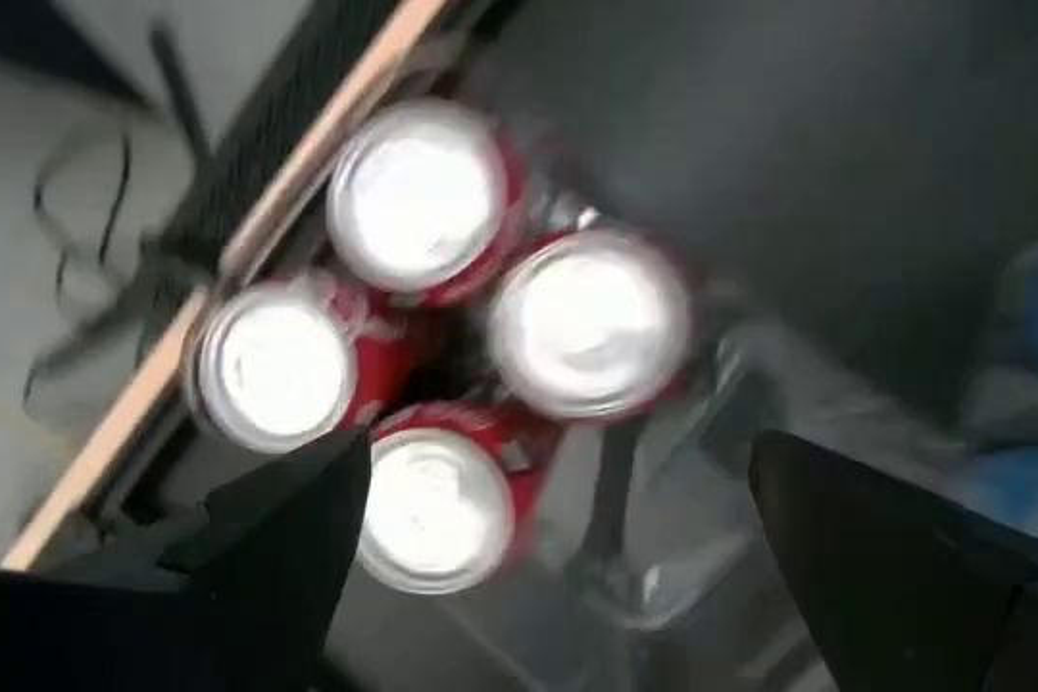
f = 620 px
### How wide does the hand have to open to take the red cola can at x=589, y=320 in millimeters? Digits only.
58

